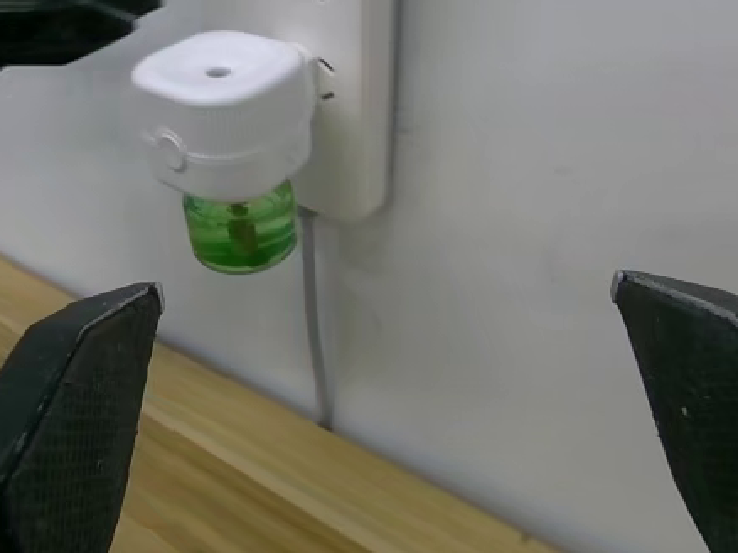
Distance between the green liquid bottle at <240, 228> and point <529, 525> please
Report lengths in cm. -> 26.7 centimeters.
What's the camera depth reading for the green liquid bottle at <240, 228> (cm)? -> 25.9 centimeters.
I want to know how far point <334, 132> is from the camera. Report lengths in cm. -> 28.3 centimeters.
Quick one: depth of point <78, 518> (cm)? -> 7.2 centimeters.
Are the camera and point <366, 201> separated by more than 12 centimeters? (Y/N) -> Y.
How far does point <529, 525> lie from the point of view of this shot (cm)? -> 40.8 centimeters.
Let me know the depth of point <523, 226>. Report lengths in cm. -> 29.2 centimeters.
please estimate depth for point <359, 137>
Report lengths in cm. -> 27.6 centimeters.
